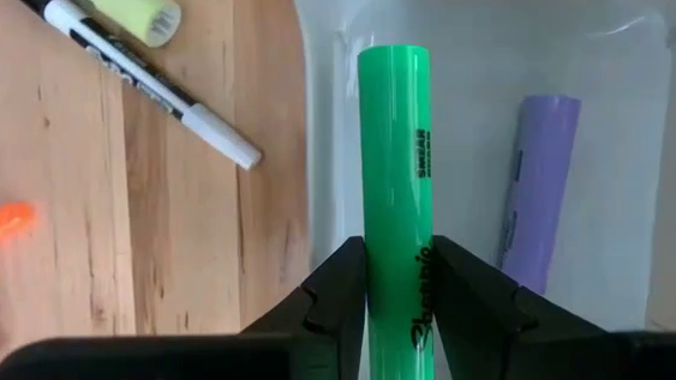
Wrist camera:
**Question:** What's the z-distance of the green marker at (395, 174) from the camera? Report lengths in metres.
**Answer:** About 0.092 m

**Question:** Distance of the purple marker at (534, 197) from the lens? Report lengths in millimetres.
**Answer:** About 132 mm

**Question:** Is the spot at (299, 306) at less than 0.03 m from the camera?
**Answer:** No

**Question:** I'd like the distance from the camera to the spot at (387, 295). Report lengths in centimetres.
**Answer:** About 9.4 cm

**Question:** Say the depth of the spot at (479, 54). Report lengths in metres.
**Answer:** About 0.139 m

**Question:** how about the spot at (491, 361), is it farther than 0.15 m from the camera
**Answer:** No

